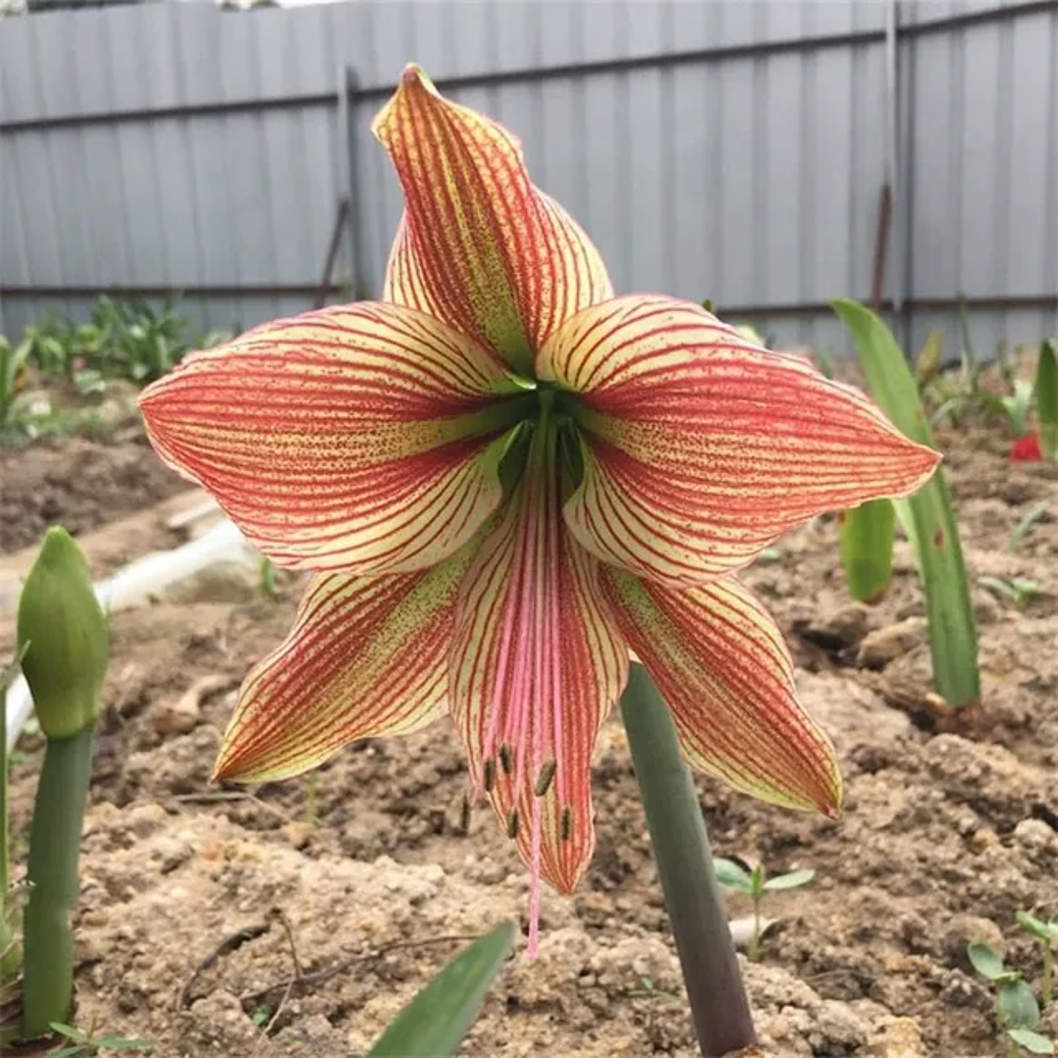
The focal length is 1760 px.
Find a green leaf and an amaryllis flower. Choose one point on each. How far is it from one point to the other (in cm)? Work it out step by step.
Green leaf: pixel (923, 513), depth ≈ 50.7 cm
Amaryllis flower: pixel (518, 503), depth ≈ 32.9 cm
Difference in the image plane ≈ 11.5 cm
Depth difference = 50.7 - 32.9 = 17.8 cm
Distance = √(difference in the image plane² + depth difference²) = √(11.5² + 17.8²) = 21.2 cm
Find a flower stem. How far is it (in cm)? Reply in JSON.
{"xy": [685, 873], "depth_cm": 32.2}
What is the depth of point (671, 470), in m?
0.30
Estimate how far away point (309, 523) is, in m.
0.31
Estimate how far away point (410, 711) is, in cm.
33.4
